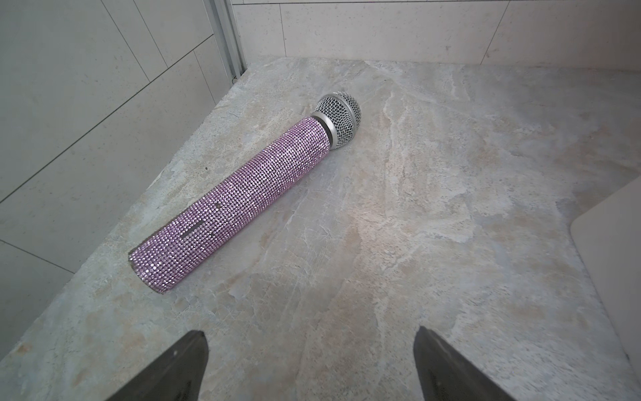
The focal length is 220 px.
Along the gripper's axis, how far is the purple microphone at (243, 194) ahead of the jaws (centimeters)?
~10.0 cm.
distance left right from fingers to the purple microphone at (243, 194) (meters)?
Left: 0.054 m.
